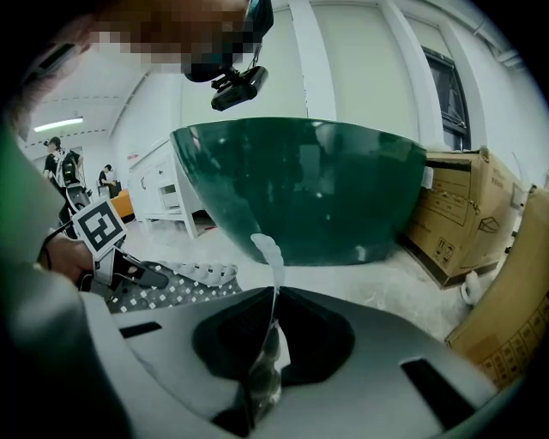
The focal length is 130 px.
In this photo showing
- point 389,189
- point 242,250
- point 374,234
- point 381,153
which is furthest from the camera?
point 242,250

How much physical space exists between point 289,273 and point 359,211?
36.1 centimetres

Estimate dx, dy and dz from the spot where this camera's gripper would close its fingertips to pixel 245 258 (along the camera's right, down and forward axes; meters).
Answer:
(-0.150, 0.135, 0.533)

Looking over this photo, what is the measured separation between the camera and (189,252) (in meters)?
0.702

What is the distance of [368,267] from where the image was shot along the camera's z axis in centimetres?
49.9

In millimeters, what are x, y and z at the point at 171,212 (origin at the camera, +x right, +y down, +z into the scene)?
(-846, -78, 872)

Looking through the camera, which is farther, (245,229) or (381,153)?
(245,229)

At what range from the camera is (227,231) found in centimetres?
47.7

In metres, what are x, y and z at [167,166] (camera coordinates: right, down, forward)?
(-0.775, -0.393, 0.722)

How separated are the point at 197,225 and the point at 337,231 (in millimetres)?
1240

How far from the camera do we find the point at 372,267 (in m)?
0.488

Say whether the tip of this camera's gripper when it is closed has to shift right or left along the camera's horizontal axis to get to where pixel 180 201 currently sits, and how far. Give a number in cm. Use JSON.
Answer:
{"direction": "left", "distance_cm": 68.2}

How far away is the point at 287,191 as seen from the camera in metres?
0.345

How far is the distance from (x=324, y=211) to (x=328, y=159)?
14.8cm

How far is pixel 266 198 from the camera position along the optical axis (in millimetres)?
364

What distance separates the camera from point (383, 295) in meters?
0.348

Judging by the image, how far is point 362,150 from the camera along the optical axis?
0.845ft

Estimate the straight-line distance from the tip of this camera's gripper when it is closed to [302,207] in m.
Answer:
0.292

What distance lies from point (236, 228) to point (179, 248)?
0.622m

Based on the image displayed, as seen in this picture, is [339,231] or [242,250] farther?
[242,250]

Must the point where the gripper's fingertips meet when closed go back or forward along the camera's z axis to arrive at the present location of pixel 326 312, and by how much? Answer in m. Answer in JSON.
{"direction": "back", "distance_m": 0.045}

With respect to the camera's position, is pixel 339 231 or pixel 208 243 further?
pixel 208 243

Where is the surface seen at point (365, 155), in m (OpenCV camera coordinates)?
(0.221, -0.164, 0.263)

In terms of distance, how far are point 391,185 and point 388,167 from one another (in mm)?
61

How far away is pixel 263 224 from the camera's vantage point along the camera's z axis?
0.422 meters

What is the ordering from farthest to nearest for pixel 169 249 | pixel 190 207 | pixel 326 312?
1. pixel 190 207
2. pixel 169 249
3. pixel 326 312

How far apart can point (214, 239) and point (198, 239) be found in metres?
0.135
